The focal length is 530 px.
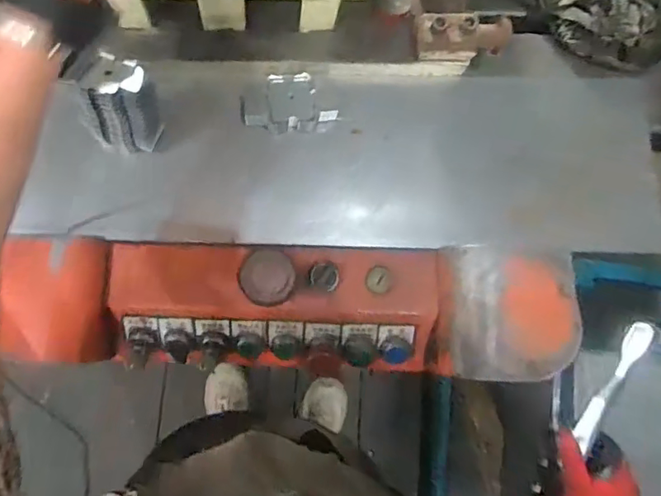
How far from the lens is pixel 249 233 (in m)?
0.578

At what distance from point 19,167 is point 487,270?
444 millimetres

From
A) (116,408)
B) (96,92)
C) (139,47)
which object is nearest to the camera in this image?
(96,92)

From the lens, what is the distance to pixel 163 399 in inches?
53.08

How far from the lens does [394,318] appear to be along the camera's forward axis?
599 millimetres

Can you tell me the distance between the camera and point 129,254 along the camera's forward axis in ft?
1.848

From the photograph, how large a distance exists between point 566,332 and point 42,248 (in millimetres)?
521

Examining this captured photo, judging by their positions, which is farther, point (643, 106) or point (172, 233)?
point (643, 106)

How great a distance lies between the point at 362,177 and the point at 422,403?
0.941m

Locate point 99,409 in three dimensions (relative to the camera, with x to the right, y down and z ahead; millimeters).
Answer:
(-583, 405, 1317)

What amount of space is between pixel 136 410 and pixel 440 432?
2.454 ft

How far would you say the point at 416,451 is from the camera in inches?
55.51

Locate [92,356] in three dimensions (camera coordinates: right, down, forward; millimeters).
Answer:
(-253, 115, 548)

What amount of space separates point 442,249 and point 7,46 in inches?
17.92

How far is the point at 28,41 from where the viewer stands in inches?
11.47

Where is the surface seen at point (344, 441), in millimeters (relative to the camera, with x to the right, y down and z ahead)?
(23, 471, 1412)

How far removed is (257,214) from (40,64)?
0.307 m

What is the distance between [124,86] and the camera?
463mm

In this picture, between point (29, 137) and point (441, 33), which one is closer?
point (29, 137)

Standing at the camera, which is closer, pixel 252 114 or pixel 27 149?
pixel 27 149

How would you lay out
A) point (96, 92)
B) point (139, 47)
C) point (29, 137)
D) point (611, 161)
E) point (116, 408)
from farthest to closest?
point (116, 408), point (611, 161), point (139, 47), point (96, 92), point (29, 137)

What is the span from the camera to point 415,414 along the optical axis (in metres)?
1.408

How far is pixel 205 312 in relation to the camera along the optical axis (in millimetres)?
581
